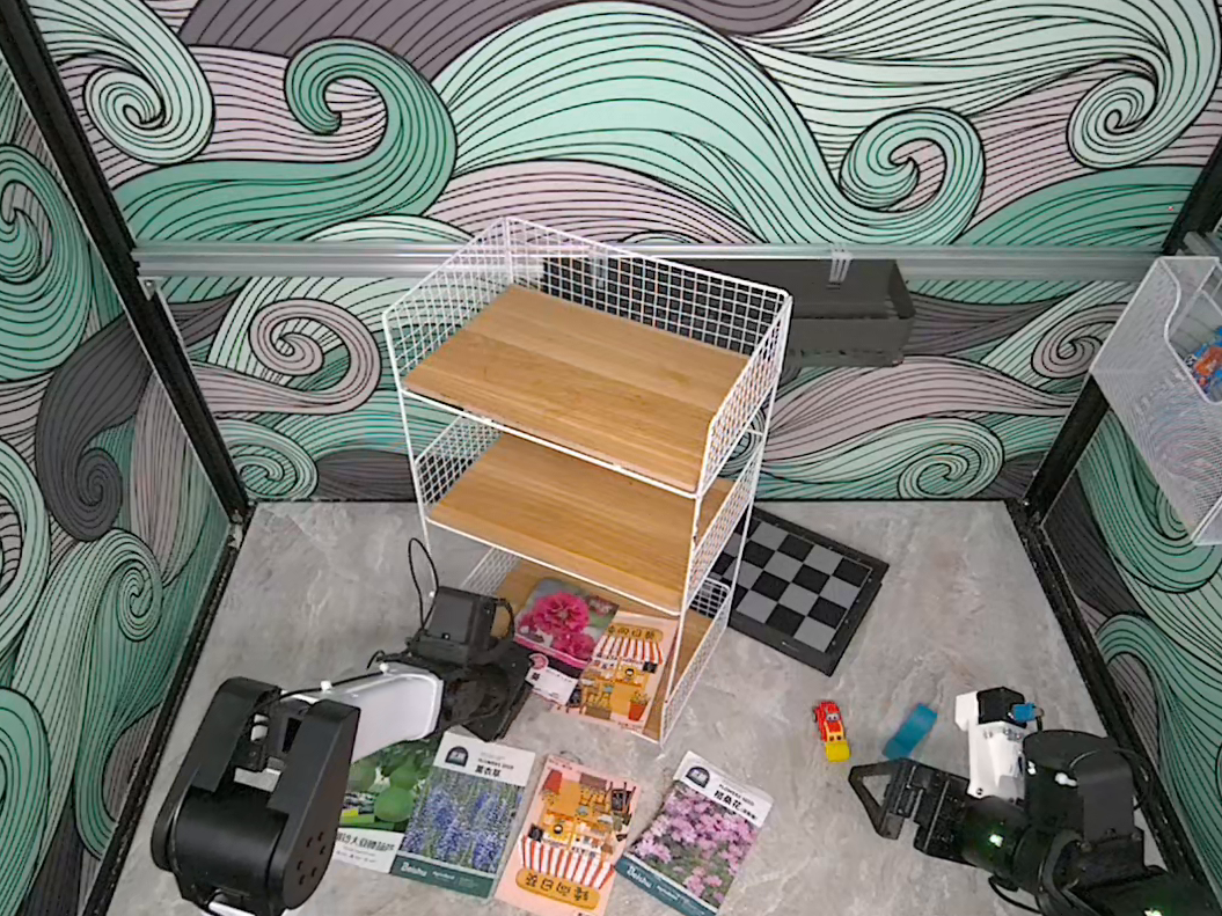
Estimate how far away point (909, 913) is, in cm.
86.0
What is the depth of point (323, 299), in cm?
103.5
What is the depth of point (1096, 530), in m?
1.14
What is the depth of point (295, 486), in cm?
126.4
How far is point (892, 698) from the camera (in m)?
1.03
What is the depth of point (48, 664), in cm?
85.8
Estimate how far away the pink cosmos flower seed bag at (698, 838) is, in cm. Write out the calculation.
True size ≈ 11.8 cm
Opposite edges: (648, 811), (748, 864)
Apparent size = √((748 − 648)² + (864 − 811)²) = 113 px
Focal length ≈ 840 px
Distance from the camera = focal length × true size ÷ apparent size = 840 × 11.8 ÷ 113 = 87.7 cm
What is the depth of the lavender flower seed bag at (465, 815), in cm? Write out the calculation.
True size ≈ 12.2 cm
Opposite edges: (413, 801), (517, 829)
Apparent size = √((517 − 413)² + (829 − 801)²) = 108 px
Distance from the camera = focal length × true size ÷ apparent size = 840 × 12.2 ÷ 108 = 94.9 cm
